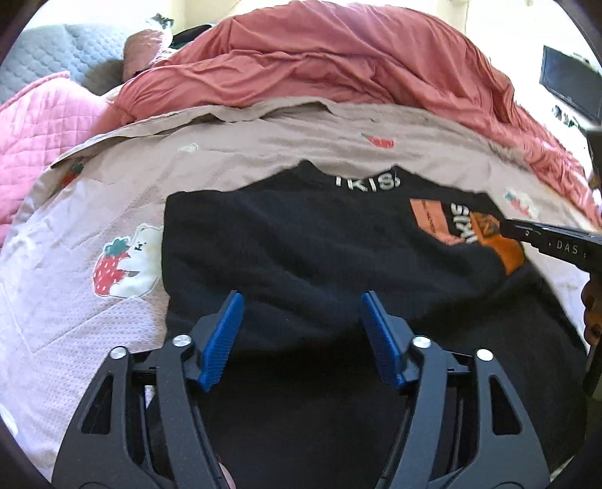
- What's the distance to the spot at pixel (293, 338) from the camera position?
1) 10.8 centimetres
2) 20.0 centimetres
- 1)
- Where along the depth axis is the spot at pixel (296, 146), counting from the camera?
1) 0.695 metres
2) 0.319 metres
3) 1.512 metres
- 2)
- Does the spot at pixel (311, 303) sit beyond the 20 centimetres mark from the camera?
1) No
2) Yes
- 1)
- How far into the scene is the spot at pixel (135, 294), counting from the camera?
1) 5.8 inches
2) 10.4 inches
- 1)
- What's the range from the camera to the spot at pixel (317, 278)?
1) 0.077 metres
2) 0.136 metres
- 2)
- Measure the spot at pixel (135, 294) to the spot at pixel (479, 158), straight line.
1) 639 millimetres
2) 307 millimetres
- 1)
